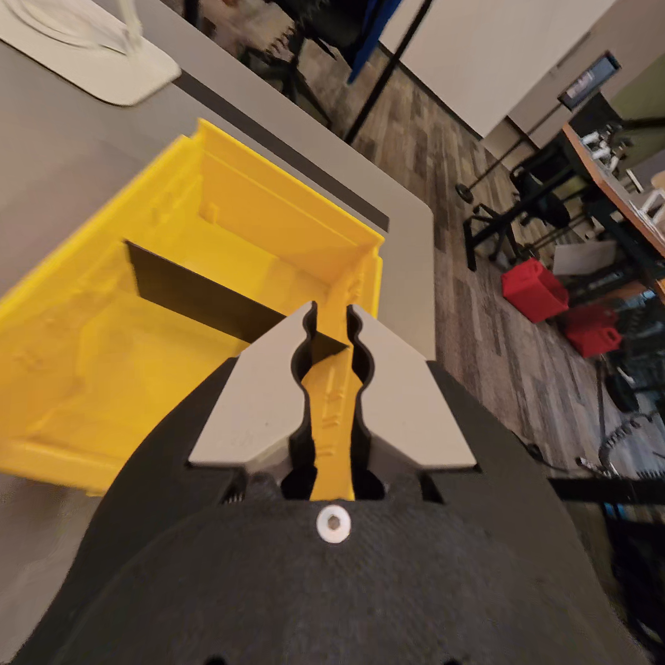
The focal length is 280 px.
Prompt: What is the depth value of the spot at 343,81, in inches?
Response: 97.7

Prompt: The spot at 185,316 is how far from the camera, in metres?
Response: 0.275

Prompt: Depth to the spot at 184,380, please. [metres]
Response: 0.252

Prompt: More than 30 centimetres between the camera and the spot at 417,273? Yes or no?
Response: yes

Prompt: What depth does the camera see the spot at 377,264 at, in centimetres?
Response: 30.3

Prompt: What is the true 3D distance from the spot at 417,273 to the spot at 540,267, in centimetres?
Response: 222.4

